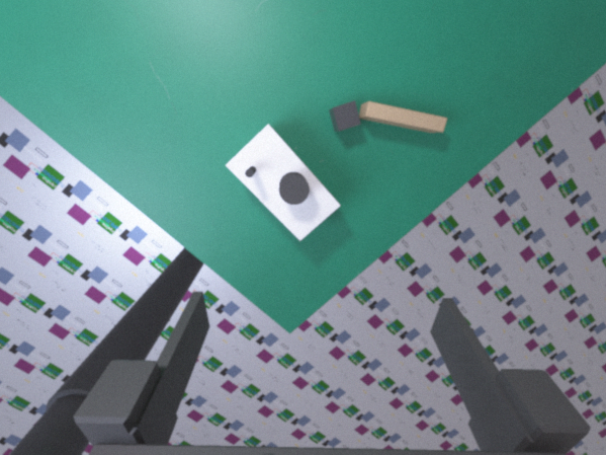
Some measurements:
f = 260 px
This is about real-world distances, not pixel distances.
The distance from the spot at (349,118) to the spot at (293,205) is 0.124 meters.
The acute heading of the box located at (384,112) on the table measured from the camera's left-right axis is 10 deg.
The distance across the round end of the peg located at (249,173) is 0.009 meters.
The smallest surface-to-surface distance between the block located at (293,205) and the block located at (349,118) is 0.057 meters.
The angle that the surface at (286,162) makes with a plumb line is 90 deg.
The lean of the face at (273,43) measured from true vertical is 90 deg.
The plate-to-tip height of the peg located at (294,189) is 0.025 meters.
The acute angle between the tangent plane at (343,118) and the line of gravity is 90 deg.
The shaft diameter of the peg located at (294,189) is 0.032 meters.
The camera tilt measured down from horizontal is 70 deg.
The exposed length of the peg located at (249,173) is 0.031 meters.
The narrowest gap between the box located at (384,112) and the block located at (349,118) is 0.007 meters.
